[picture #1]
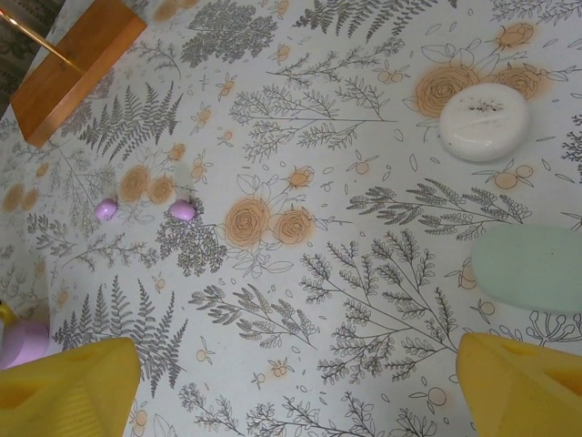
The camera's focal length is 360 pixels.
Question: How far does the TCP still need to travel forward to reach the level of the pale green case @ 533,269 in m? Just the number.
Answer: 0.083

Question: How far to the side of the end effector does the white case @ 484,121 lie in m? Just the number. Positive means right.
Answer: +0.112

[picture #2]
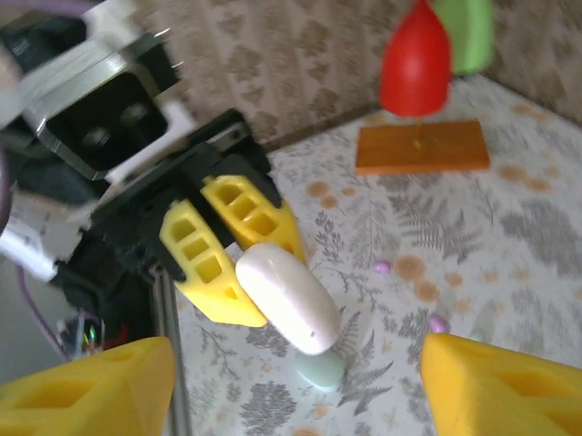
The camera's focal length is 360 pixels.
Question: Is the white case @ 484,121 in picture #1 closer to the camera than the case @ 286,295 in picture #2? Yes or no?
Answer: no

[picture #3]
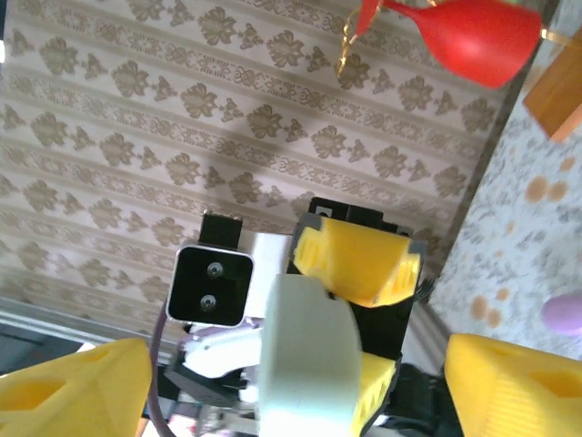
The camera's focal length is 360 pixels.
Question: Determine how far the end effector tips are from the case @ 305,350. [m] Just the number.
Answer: 0.005

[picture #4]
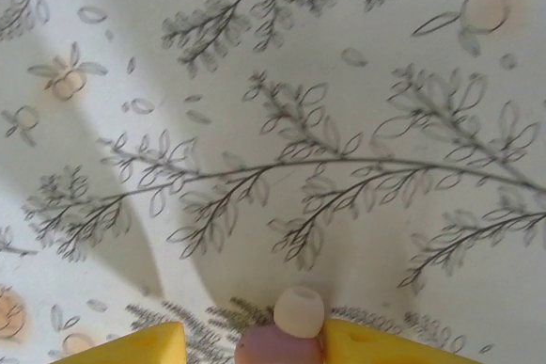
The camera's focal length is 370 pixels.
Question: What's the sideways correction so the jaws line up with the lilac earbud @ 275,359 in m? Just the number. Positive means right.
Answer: +0.005

